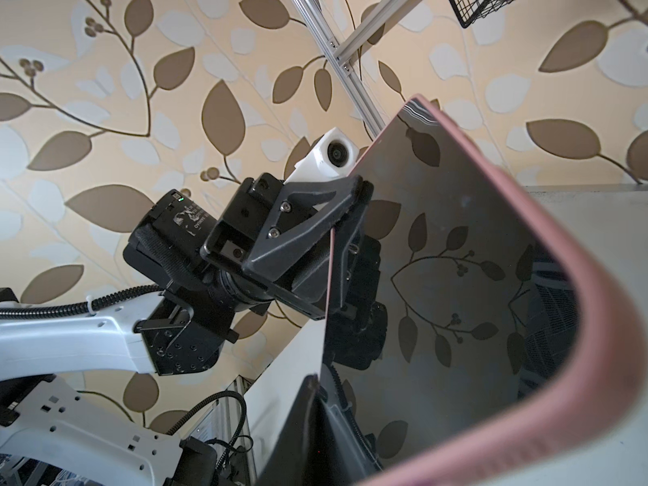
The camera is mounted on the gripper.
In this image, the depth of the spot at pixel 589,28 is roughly 324 mm.
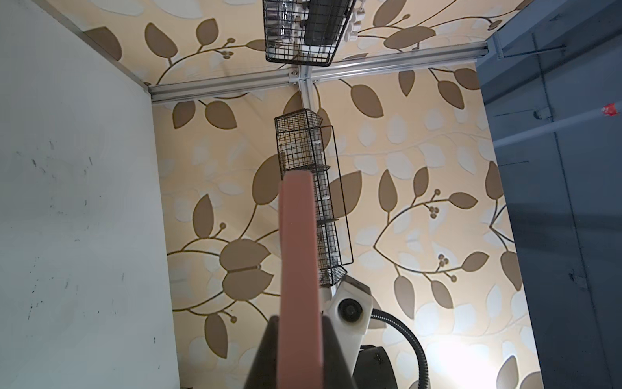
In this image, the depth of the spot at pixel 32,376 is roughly 290 mm.
